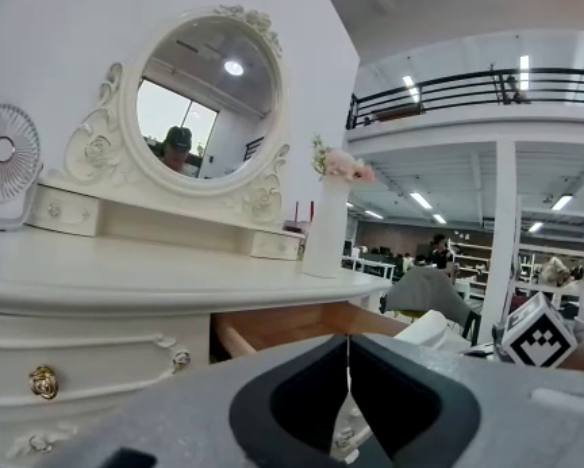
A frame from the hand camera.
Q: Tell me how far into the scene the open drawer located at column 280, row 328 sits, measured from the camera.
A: Depth: 13.8 inches.
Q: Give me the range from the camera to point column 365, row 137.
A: Its depth is about 124.2 inches.
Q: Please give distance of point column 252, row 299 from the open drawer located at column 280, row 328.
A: 4.2 inches or so.
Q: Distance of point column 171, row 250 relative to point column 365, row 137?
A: Close to 138.9 inches.
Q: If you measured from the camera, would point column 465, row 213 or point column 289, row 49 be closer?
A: Going with point column 289, row 49.
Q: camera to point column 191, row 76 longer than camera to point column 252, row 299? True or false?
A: true
